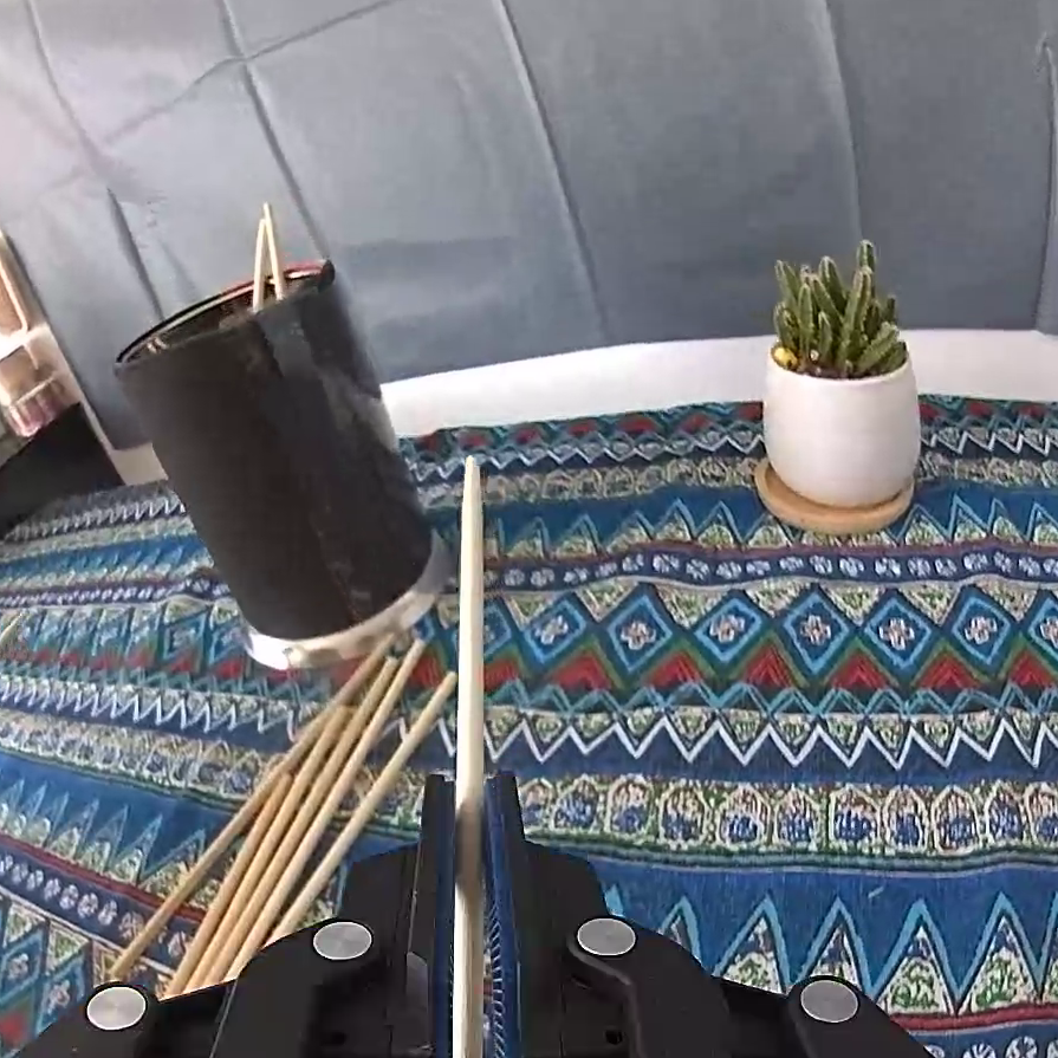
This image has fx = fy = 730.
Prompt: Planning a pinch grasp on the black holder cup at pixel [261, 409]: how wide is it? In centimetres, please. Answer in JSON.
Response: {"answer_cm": 9.9}

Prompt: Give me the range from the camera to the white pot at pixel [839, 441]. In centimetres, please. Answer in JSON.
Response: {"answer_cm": 27.5}

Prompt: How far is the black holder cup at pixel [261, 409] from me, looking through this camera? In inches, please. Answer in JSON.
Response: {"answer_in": 10.7}

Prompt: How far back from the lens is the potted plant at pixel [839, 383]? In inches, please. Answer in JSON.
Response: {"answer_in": 10.2}

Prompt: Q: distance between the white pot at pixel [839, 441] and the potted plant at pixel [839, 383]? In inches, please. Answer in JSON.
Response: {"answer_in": 1.1}

